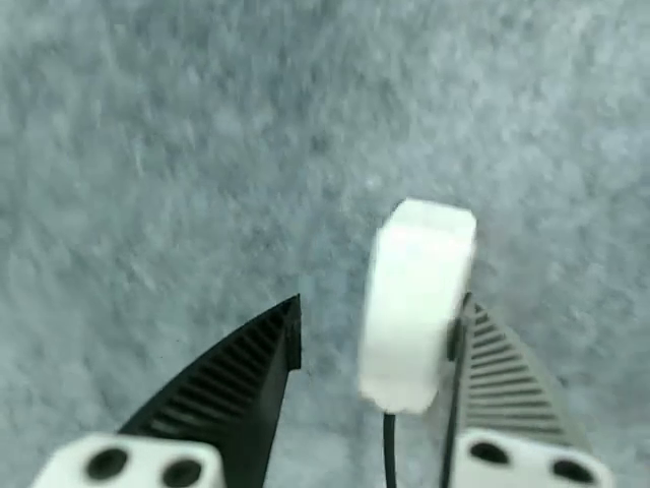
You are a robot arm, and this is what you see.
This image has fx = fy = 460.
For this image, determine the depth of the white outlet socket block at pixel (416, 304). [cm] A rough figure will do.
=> 11 centimetres from the camera.
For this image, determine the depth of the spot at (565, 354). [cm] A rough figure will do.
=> 14 centimetres from the camera.
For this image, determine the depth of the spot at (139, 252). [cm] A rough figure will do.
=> 15 centimetres from the camera.
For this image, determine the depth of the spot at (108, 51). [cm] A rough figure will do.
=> 13 centimetres from the camera.
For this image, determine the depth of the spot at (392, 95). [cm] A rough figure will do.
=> 12 centimetres from the camera.
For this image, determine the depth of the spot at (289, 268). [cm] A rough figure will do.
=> 14 centimetres from the camera.
